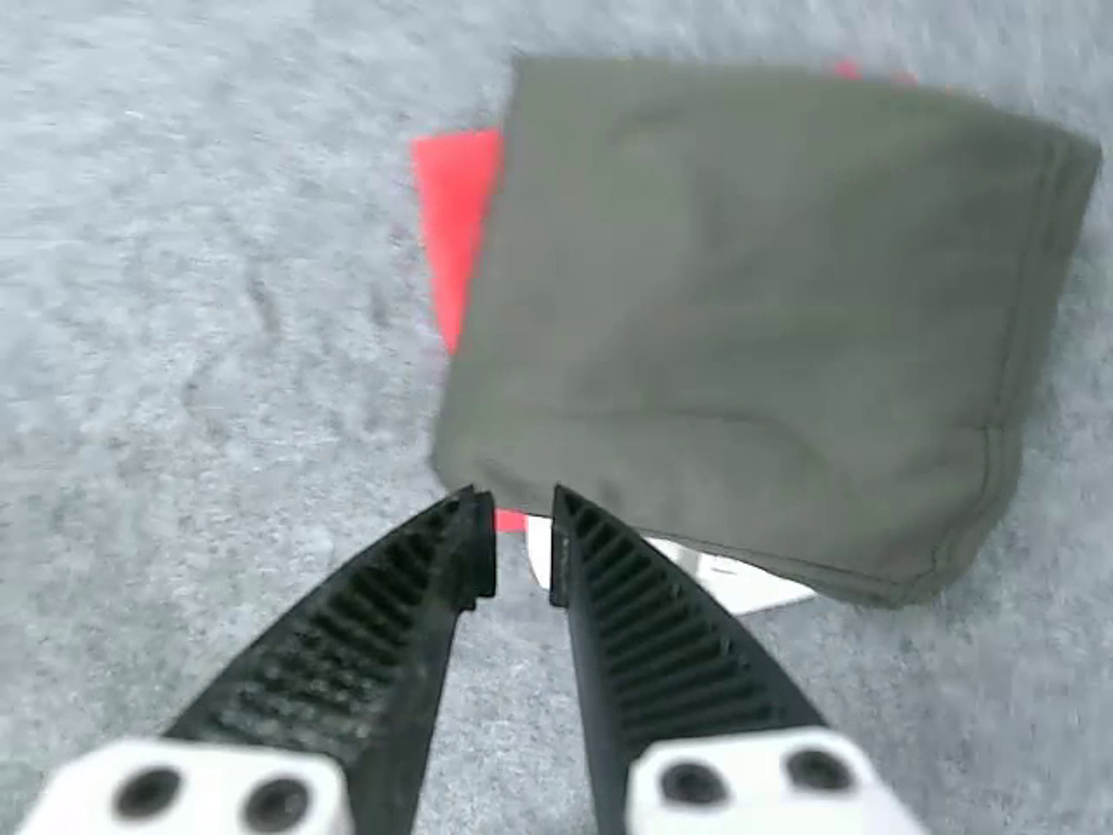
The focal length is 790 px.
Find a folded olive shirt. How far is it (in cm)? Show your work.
Position in the image: (748, 296)
Endpoints: (483, 236), (1035, 381)
Apparent span = sqrt((1035 - 483)^2 + (381 - 236)^2) = 571 px
True span: about 19.4 cm
Distance from the camera = focal length * true span / apparent span = 790 * 19.4 / 571 = 26.8 cm
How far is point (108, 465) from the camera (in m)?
0.31
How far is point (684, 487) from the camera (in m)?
0.27
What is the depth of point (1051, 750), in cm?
28.7
